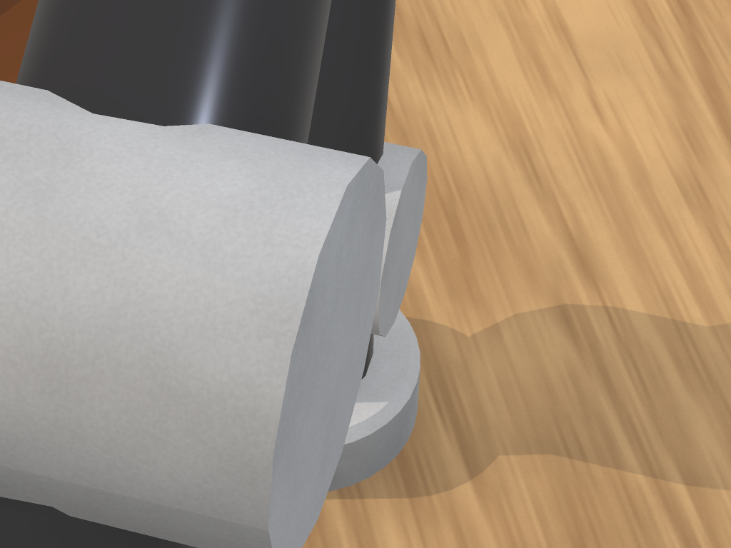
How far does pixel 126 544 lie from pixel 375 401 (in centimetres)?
39.1

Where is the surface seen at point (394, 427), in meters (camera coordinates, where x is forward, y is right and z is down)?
(0.694, 0.011, 0.057)

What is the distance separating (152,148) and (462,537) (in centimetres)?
43.0

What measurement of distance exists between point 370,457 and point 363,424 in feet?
0.059

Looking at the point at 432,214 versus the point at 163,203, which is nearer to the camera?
the point at 163,203

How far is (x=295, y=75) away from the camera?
31.4 cm

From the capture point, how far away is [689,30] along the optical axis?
0.886 m

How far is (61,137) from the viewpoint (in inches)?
11.15

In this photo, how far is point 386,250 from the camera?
2.013ft

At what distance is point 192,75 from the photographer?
298mm

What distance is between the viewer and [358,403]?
68.7 centimetres

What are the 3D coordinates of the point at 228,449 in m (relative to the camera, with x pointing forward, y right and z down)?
(0.268, -0.020, 0.025)

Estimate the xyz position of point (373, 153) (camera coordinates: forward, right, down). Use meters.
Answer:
(0.617, 0.003, -0.040)

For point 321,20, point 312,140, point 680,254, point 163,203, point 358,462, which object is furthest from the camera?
point 680,254

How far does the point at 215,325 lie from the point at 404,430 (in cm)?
44.4

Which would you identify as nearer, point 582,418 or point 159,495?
point 159,495

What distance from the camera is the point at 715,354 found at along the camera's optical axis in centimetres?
75.2

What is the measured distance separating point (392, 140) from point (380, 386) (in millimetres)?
172

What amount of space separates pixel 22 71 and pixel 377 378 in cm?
39.5

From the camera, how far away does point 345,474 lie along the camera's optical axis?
2.275 feet

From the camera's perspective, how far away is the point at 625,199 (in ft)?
2.656

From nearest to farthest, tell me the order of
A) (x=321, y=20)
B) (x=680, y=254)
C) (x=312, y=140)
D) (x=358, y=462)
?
(x=321, y=20) → (x=312, y=140) → (x=358, y=462) → (x=680, y=254)

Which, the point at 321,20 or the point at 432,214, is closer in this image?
the point at 321,20
